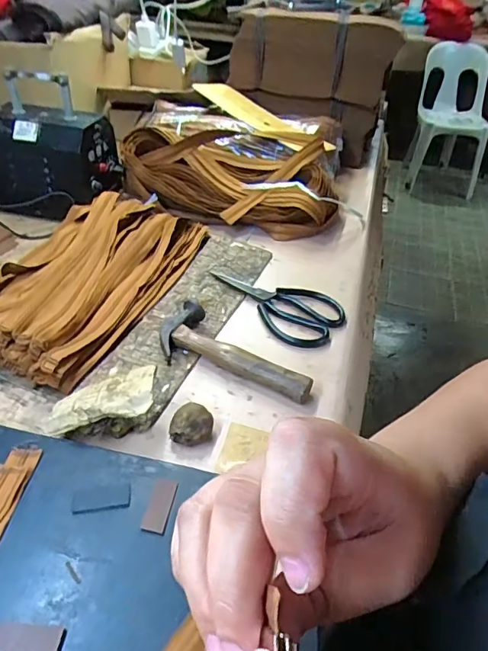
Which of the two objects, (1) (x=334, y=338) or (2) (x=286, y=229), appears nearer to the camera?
(1) (x=334, y=338)

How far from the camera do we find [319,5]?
3.159 feet

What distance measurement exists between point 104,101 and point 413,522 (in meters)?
1.076

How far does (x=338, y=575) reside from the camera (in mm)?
167

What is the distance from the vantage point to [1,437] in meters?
0.462

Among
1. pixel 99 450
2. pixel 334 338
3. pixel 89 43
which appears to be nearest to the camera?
pixel 99 450

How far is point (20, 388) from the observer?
1.750 ft

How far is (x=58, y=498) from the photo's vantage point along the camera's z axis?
0.419 metres

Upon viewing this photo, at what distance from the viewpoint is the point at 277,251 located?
0.783 meters

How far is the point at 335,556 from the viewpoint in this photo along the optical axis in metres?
0.171

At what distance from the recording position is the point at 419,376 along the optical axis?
5.488 feet

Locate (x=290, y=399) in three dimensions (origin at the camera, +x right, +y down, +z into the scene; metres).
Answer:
(0.053, 0.084, 0.541)

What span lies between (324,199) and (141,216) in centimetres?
30.1

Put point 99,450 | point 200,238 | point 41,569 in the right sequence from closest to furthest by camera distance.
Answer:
point 41,569, point 99,450, point 200,238

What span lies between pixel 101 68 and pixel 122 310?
2.231ft

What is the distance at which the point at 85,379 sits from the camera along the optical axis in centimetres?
54.4

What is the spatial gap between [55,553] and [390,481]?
12.72 inches

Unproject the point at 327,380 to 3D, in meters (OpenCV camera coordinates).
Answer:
(0.101, 0.067, 0.573)

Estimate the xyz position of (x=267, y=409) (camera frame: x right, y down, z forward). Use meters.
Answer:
(0.026, 0.095, 0.534)

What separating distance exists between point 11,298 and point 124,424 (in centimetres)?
24.3

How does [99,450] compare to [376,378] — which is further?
[376,378]

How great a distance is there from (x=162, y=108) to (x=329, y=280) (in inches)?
21.88

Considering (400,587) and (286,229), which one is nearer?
(400,587)
